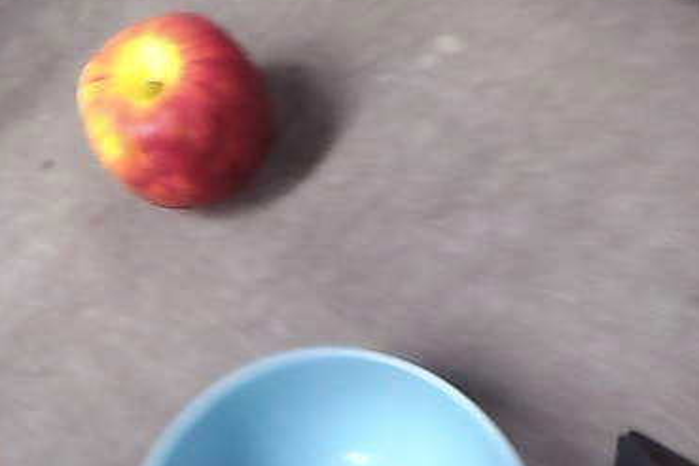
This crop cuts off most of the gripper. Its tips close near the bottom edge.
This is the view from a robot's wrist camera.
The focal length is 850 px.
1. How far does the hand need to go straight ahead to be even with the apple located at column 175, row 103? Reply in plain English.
In the pointing direction, the distance still to close between the jaws and the apple located at column 175, row 103 is 207 millimetres.
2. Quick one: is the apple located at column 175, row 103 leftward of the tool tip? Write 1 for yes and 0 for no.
1
